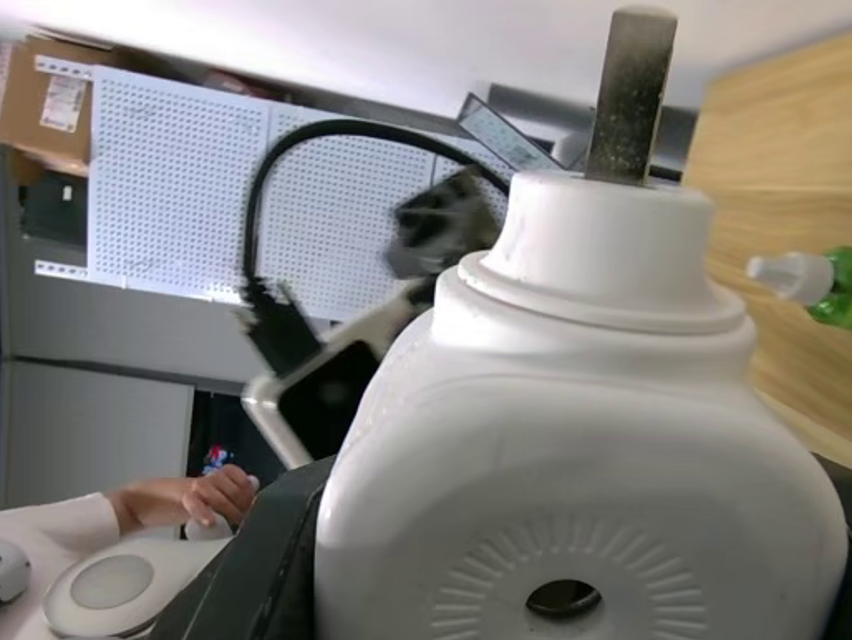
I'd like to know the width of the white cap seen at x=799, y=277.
Close to 2.5 cm.
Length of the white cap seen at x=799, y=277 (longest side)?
4.7 cm or so.
